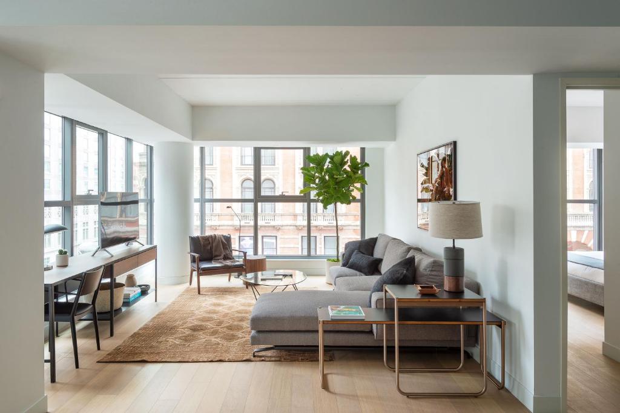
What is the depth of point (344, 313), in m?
3.078
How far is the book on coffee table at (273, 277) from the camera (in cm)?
496.5
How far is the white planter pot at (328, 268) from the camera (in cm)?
659.0
